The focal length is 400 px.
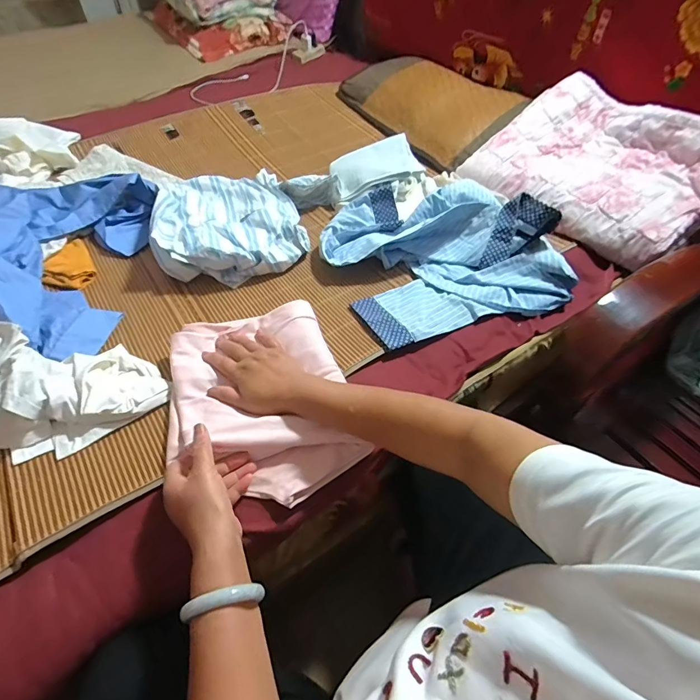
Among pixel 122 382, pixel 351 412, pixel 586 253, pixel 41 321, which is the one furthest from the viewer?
pixel 586 253

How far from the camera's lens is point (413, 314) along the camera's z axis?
26.53 inches

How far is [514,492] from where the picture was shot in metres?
0.340

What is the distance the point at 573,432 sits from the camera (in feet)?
2.151

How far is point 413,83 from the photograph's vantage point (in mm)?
1160

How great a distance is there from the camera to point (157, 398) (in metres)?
0.543

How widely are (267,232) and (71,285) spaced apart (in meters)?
0.360

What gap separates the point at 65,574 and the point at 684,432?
93.5 centimetres

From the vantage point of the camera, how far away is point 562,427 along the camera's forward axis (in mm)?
662

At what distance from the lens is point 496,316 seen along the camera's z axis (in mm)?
682

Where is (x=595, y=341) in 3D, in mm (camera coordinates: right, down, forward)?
(348, -12, 589)

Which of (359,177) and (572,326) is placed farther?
(359,177)

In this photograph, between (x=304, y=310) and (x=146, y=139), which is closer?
(x=304, y=310)

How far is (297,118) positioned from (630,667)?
1301 mm

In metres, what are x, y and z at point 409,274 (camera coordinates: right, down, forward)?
(0.109, -0.141, 0.753)

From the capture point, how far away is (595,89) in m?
0.919

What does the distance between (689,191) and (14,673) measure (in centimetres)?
119.9

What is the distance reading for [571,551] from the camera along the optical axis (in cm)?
29.0

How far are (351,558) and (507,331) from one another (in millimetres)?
454

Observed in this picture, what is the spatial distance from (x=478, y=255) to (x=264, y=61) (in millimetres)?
1238

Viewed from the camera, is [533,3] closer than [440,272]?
No

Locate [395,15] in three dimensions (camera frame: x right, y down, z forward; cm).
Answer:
(15.0, -110.7, 131.8)

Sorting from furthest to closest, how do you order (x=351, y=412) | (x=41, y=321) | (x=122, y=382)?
(x=41, y=321) > (x=122, y=382) > (x=351, y=412)
